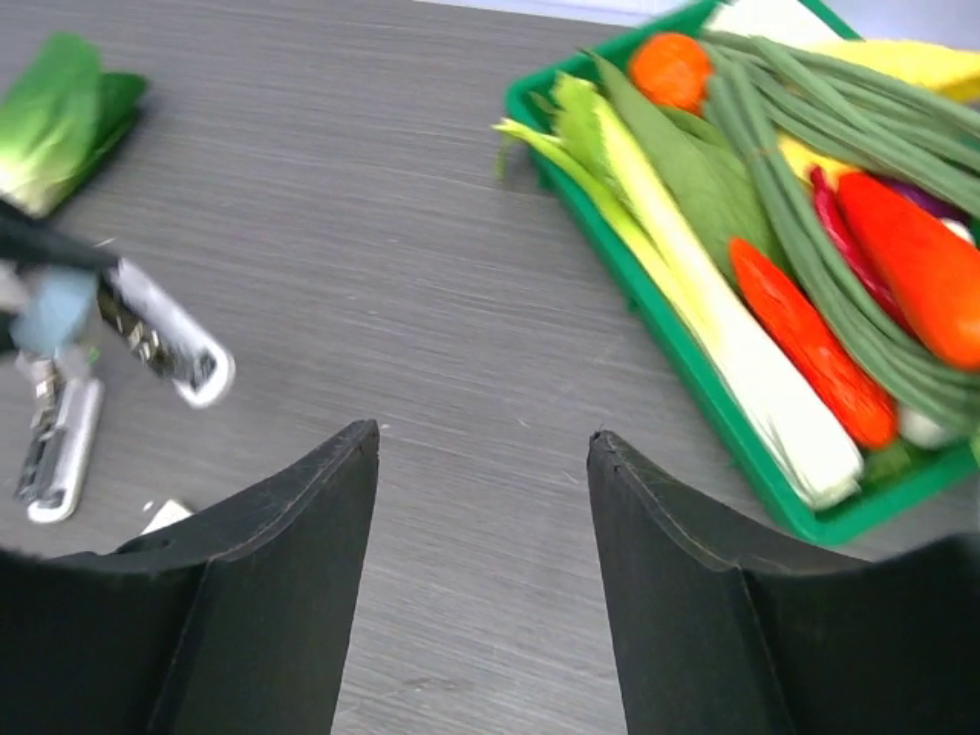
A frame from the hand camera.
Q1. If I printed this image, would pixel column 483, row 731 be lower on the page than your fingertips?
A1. Yes.

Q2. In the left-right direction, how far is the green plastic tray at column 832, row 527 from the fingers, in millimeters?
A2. Right: 177 millimeters.

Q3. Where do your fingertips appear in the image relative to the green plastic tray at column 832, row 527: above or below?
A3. Above.

